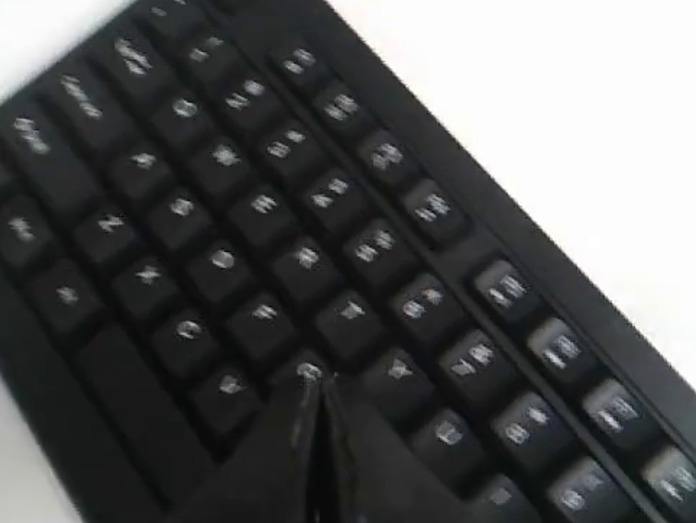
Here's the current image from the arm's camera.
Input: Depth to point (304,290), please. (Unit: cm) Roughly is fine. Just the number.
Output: 19
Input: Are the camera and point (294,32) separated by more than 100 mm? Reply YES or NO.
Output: YES
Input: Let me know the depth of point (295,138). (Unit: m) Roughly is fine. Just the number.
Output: 0.20
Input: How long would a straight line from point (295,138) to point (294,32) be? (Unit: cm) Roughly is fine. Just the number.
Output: 4
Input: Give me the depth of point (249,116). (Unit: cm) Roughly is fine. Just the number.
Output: 21
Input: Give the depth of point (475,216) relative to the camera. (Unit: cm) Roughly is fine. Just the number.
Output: 20
